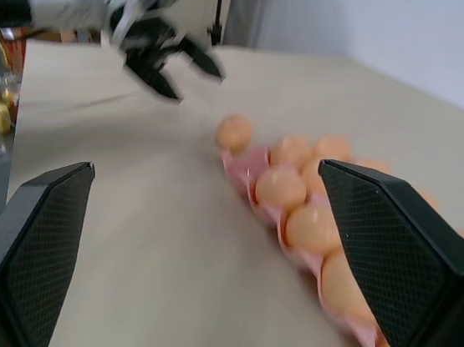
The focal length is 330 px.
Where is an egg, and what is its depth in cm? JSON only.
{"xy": [279, 188], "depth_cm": 26.4}
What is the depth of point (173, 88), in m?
0.362
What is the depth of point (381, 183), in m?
0.075
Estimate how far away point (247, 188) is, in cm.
28.3
